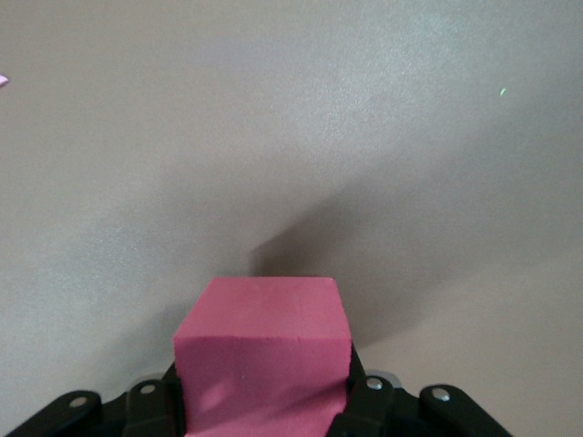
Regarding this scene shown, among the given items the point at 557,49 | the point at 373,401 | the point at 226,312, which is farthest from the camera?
the point at 557,49

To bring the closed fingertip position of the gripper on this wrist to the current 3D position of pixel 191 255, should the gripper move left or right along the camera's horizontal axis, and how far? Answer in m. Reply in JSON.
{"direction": "left", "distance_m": 0.046}

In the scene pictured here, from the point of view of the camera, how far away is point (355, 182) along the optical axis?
18.6 centimetres

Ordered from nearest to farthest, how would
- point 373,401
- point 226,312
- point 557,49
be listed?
point 373,401
point 226,312
point 557,49

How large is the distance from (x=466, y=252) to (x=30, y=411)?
281mm

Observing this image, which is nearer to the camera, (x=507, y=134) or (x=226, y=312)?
(x=226, y=312)

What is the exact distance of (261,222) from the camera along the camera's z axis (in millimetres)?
192

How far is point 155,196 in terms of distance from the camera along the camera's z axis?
19.2 cm

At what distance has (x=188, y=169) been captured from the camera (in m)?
0.188

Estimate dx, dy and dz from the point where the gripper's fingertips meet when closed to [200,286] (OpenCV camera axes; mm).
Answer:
(-42, -22, 36)

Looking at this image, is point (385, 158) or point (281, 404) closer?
point (281, 404)

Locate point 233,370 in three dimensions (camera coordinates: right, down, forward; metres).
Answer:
(-0.020, 0.049, 0.115)

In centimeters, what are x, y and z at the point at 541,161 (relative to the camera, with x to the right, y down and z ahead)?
(12.7, -3.0, 17.9)

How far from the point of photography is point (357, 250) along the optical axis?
192mm

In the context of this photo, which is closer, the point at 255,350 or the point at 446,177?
the point at 255,350

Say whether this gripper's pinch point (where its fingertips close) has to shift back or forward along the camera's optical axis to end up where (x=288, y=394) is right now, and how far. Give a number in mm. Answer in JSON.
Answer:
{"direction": "back", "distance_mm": 48}

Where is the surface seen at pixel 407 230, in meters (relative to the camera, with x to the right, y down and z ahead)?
(0.061, 0.006, 0.189)

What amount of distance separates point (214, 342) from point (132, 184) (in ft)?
0.379

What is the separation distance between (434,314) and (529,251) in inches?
2.38

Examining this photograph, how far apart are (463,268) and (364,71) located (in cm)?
11.7

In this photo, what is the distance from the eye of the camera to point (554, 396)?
0.202 metres

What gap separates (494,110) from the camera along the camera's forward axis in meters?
0.175

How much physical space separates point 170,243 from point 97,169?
0.056m

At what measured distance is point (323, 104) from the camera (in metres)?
0.179

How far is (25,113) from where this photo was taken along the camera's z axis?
186mm

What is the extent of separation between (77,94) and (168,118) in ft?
0.164

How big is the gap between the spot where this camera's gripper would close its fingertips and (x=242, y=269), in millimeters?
50
